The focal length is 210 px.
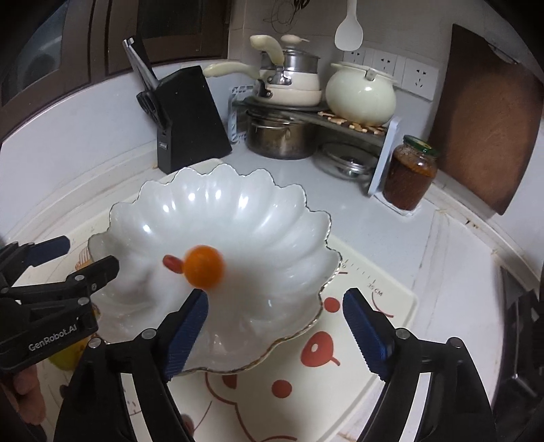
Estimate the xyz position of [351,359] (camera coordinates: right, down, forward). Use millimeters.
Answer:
(82, 134, 185)

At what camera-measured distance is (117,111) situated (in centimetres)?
30.2

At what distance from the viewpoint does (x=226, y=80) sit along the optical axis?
1.345 ft

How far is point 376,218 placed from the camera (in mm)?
364

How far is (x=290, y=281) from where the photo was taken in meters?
0.231

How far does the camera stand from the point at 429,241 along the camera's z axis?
1.085 ft

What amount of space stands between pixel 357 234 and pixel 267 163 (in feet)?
0.908

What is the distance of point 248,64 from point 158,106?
334 mm

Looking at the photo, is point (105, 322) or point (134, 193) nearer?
point (105, 322)

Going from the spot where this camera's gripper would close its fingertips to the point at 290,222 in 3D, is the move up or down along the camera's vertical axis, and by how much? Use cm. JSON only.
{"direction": "up", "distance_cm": 5.1}

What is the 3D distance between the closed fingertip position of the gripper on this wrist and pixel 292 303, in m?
0.083

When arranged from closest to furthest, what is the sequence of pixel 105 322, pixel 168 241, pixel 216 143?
pixel 105 322, pixel 168 241, pixel 216 143

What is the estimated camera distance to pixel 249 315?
207mm

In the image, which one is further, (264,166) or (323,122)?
(264,166)

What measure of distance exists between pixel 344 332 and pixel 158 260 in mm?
247

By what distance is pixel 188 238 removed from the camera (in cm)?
27.8

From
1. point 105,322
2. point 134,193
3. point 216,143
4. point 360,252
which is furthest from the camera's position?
point 216,143

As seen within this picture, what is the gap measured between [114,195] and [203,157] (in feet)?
0.743

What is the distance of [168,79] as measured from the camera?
0.892 feet

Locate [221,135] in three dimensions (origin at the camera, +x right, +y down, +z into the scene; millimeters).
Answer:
(-124, -230, 439)

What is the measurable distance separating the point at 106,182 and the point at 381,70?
0.721 m

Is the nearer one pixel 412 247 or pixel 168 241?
pixel 168 241

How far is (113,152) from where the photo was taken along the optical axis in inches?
13.83

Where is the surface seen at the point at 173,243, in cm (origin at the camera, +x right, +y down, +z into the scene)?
(-14.1, 1.4, 26.8)

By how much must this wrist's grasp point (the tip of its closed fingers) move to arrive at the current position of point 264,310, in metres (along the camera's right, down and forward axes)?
(-0.013, 0.044, 0.080)

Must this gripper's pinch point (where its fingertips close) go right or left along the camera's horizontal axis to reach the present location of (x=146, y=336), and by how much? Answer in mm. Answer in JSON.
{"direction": "left", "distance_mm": 55}

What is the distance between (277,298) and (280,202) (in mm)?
132
